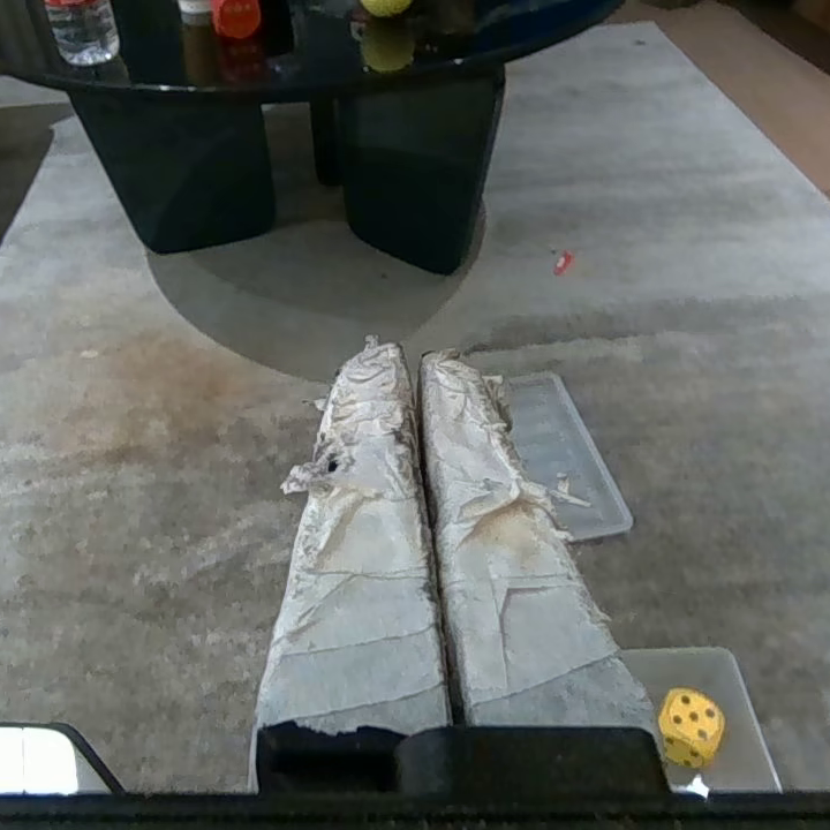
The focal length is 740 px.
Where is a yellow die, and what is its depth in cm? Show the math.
Pixel: (691, 727)
Endpoints: (679, 765), (701, 692)
Span in pixels = sqrt((701 - 679)**2 + (765 - 692)**2) = 76 px
Actual span ~ 6.7 cm
Distance = focal length * actual span / span in pixels = 740 * 6.7 / 76 = 65.2 cm
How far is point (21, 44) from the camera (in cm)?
88.5
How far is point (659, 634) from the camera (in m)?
0.77
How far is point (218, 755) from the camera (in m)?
0.72
